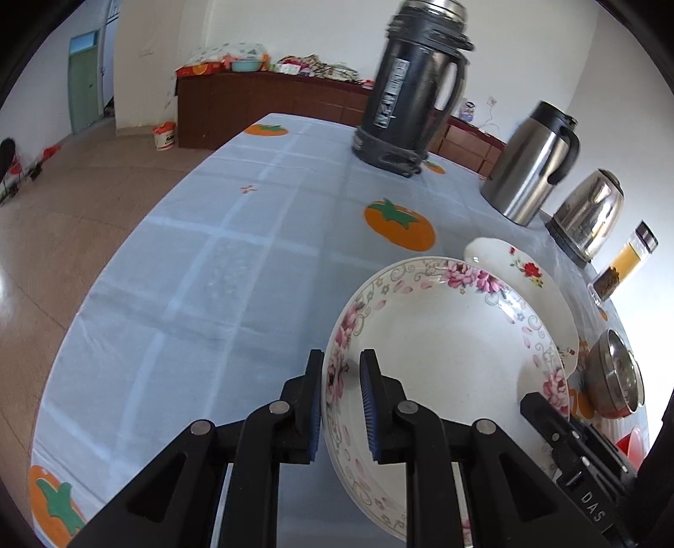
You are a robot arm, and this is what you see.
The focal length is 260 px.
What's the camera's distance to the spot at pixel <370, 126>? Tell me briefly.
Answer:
Estimated at 34.8 cm.
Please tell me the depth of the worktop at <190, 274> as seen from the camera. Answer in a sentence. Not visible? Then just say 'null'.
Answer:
That's 18.5 cm.
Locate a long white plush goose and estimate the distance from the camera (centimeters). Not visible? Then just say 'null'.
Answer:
null
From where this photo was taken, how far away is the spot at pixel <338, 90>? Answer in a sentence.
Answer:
Its depth is about 153.5 cm.
